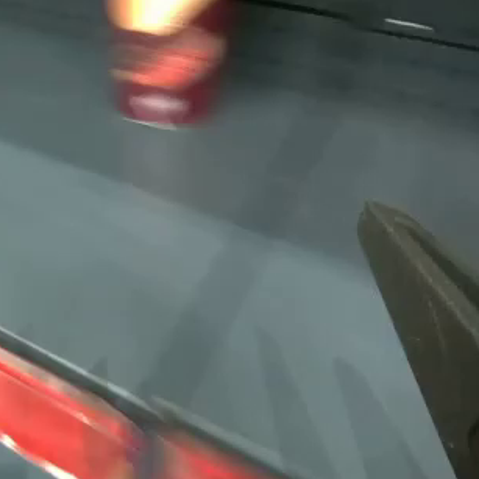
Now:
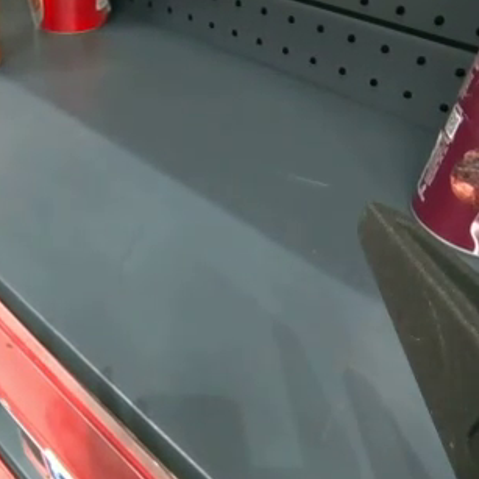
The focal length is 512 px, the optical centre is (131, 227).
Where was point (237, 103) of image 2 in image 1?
[4, 56]
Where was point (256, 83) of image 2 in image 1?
[22, 39]
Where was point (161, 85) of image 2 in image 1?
out of view
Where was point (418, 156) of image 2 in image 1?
hidden
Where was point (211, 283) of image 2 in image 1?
out of view
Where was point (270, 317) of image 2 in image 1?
[12, 204]
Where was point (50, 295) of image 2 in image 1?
out of view
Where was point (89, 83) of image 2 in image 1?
out of view
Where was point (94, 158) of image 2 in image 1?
out of view
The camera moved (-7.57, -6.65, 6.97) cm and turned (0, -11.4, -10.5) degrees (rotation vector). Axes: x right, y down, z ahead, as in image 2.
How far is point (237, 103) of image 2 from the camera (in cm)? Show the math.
In image 1: (4, 56)
Lens distortion: small
With the camera's turn undone = (4, 56) rotated by (0, 11.4, 10.5) degrees = (140, 49)
Shift in x = 140 − 237 = -97 px
Pixels from centre = 140 − 131 = 9 px
Depth = (focal length × move right − pixels from centre × move ahead) / shift = (512 × (-7.57) − 9 × 6.97) / (-97) = (-3875.84 − 62.73) / (-97) = -3938.57 / (-97) = 40.6 cm
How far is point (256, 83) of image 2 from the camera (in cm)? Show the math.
In image 1: (22, 39)
Lens distortion: small
With the camera's turn undone = (22, 39) rotated by (0, 11.4, 10.5) degrees = (160, 35)
Shift in x = 160 − 256 = -96 px
Pixels from centre = 160 − 131 = 29 px
Depth = (focal length × move right − pixels from centre × move ahead) / shift = (512 × (-7.57) − 29 × 6.97) / (-96) = (-3875.84 − 202.13) / (-96) = -4077.97 / (-96) = 42.5 cm
